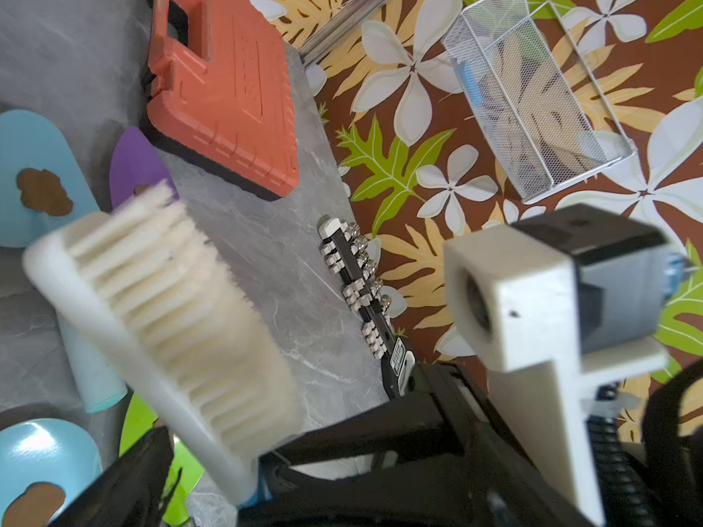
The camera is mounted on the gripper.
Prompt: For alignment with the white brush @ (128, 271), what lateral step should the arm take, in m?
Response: 0.043 metres left, more or less.

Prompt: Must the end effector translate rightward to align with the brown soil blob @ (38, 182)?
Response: No.

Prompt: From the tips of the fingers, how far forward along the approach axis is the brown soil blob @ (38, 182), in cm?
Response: Roughly 17.6 centimetres ahead of the tips.

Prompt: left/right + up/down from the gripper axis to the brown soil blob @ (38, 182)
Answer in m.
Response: Move 0.200 metres left and 0.026 metres up.

